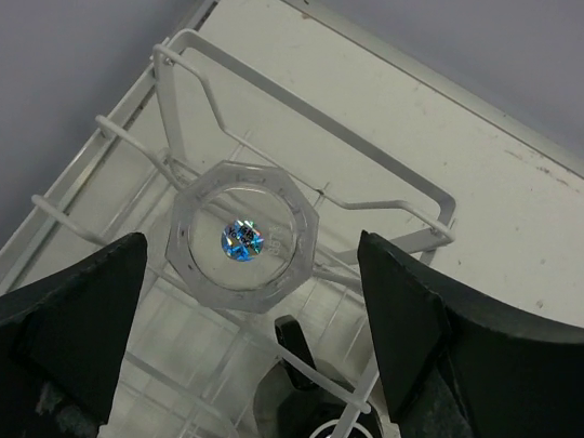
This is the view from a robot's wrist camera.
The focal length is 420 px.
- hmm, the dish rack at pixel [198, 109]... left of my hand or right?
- left
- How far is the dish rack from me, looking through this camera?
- 440 mm
